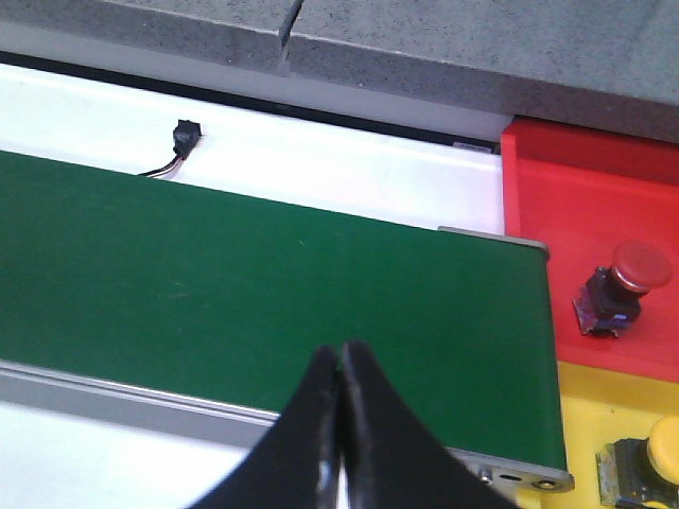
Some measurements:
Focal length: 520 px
Operator: camera to the small black connector at (187, 133) distance pls
Tell me briefly.
Robot: I'd estimate 0.492 metres.
Operator: camera to the yellow button at (663, 439) distance pls
Tell me briefly.
Robot: I'd estimate 0.283 metres.
Operator: What move in the plane at right angles to the fingers makes the tool tip face the yellow button at (663, 439) head-on? Reply in plain English.
Robot: 0.172 metres to the right and 0.128 metres down in the tool frame.
Operator: Do we move right or left to line up with the small black connector at (187, 133)? Tell me briefly.
Robot: The small black connector at (187, 133)? left.
